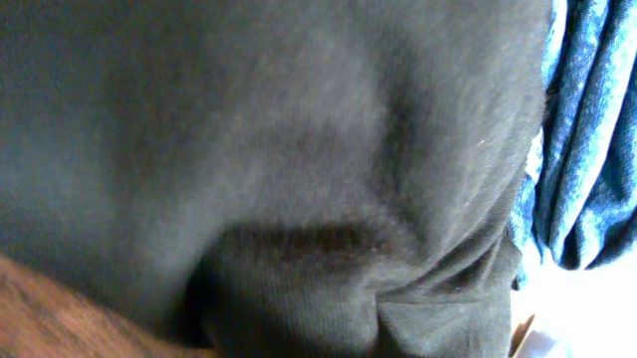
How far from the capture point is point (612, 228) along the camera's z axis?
0.145 m

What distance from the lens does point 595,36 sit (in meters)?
0.108

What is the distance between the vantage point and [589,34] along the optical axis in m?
0.108

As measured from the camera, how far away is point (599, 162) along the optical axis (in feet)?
0.419

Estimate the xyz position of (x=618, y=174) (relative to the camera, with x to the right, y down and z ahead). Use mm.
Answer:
(121, -2, 130)

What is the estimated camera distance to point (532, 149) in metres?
0.136

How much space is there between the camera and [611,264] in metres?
0.149

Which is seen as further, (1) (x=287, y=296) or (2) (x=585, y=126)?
(2) (x=585, y=126)

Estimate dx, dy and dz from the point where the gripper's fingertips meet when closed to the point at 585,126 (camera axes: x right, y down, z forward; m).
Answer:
(0.103, -0.054, 0.028)

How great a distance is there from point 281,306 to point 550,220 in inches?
5.91

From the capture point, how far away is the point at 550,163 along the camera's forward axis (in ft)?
0.458

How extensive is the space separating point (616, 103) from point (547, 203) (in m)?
0.053

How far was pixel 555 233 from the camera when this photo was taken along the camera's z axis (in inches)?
5.90

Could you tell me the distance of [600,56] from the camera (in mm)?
110

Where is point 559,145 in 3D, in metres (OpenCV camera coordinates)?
(0.100, -0.014, 0.134)

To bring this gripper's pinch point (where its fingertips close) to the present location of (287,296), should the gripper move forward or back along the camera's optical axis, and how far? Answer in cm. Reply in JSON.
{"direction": "back", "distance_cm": 3.0}

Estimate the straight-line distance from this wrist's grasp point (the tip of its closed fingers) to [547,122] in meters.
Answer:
0.119

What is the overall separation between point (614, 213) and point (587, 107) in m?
0.052

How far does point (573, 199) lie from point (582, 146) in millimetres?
24

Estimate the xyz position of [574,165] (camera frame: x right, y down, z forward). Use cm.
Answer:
(10.5, -0.6, 13.1)

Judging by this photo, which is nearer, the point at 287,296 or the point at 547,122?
the point at 287,296

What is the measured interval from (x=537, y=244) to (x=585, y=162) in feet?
0.228

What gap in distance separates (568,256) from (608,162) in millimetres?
49
